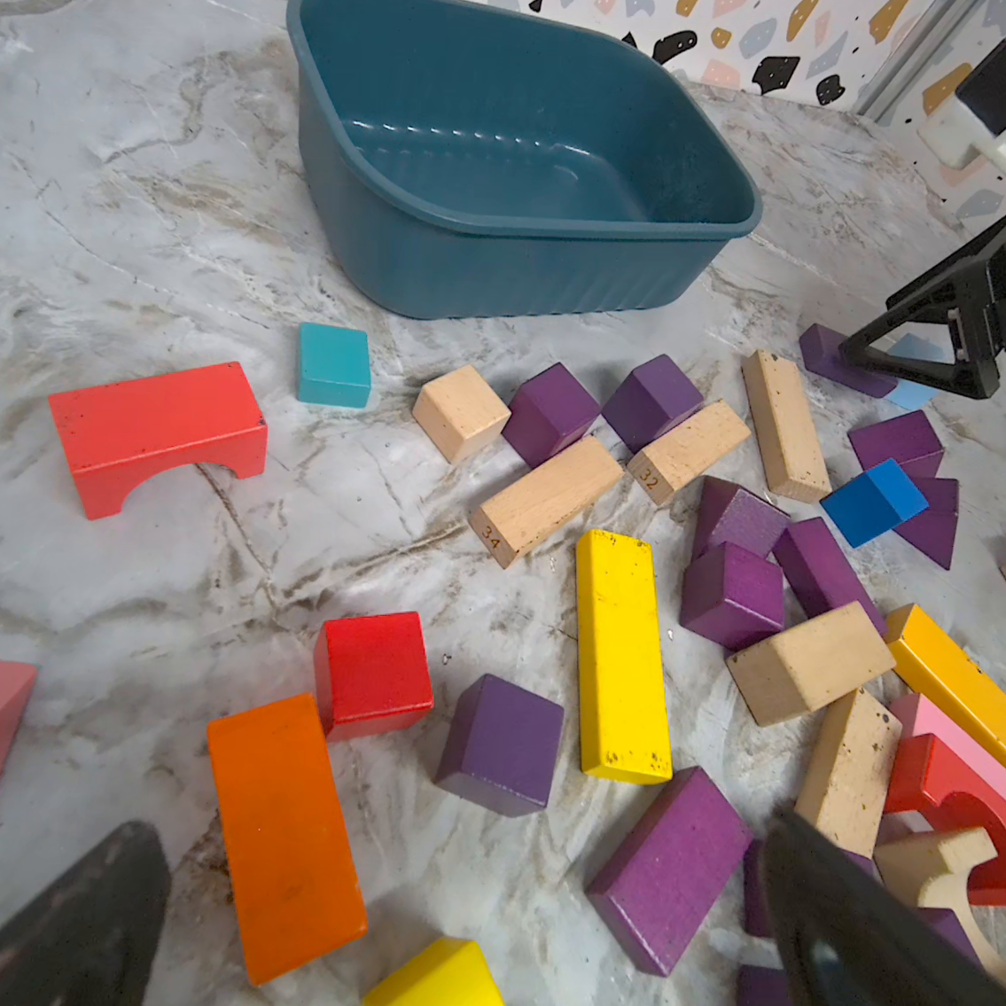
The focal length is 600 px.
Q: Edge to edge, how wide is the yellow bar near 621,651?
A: about 1.3 in
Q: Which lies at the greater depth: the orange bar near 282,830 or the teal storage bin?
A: the teal storage bin
